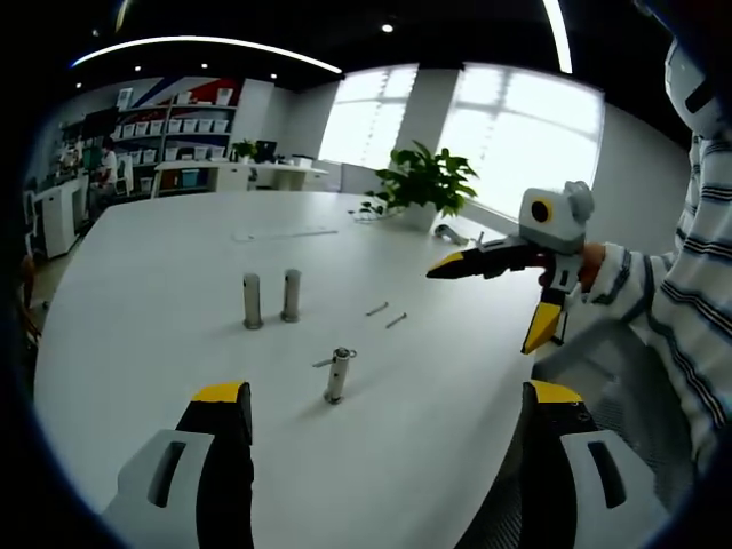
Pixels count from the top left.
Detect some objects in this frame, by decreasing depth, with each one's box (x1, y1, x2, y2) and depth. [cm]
- white storage bin: [194, 146, 209, 160], 317.0 cm
- green potted plant: [231, 140, 257, 164], 248.2 cm
- white desk: [151, 160, 328, 199], 216.6 cm
- green potted plant: [360, 141, 477, 231], 87.9 cm
- silver metal cylinder: [280, 269, 301, 323], 28.6 cm
- silver metal cylinder: [244, 273, 263, 329], 25.1 cm
- silver metal cylinder: [324, 348, 355, 405], 18.0 cm

